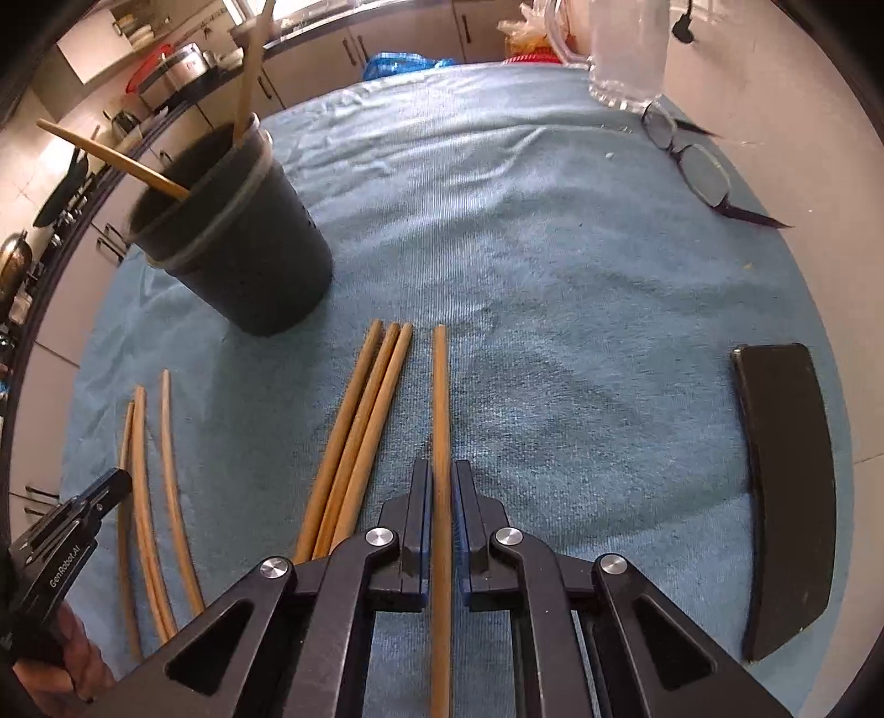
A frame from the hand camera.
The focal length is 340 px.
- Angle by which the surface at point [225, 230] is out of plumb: 8°
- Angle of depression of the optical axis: 64°
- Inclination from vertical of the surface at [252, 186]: 3°
